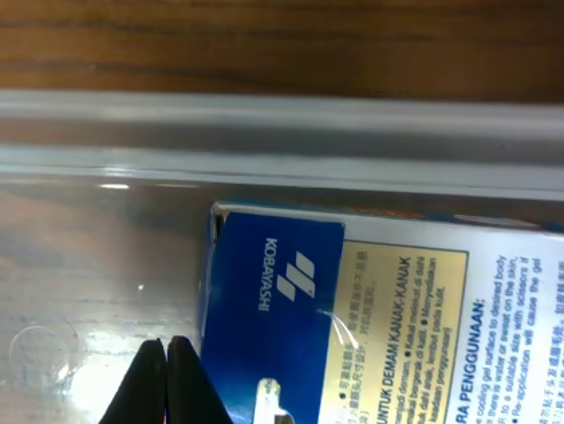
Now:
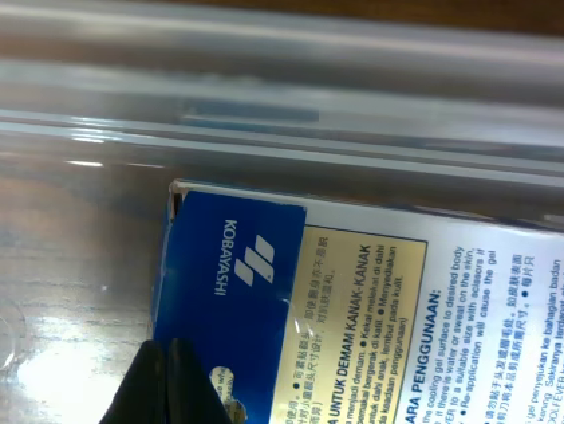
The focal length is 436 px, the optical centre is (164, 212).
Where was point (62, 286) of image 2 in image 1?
[110, 303]
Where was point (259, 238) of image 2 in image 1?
[299, 254]
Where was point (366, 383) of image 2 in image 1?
[412, 392]
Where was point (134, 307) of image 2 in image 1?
[180, 321]
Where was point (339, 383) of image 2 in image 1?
[385, 392]
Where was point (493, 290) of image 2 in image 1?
[540, 298]
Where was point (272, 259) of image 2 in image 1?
[313, 274]
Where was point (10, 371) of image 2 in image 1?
[65, 383]
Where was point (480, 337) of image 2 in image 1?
[528, 345]
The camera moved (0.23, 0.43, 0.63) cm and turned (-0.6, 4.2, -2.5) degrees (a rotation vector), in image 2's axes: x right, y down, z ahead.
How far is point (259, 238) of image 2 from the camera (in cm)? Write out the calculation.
Same point in image 1: (299, 254)
Lens distortion: small
Corrected for the turn = (299, 254) rotated by (0.6, -4.2, 2.5) degrees = (263, 254)
Shift in y = 254 - 238 = 16 px
Pixels from centre = 254 - 212 = 42 px
Depth = (focal length * move down - pixels from centre * move ahead) / shift = (436 * 0.43 - 42 * 0.63) / 16 = (187.48 - 26.46) / 16 = 161.02 / 16 = 10.1 cm
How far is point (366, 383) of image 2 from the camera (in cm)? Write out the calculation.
Same point in image 1: (412, 392)
Lens distortion: small
Corrected for the turn = (412, 392) rotated by (0.6, -4.2, 2.5) degrees = (363, 390)
Shift in y = 390 - 383 = 7 px, too small to triangulate
Depth by eye ~ 10.1 cm
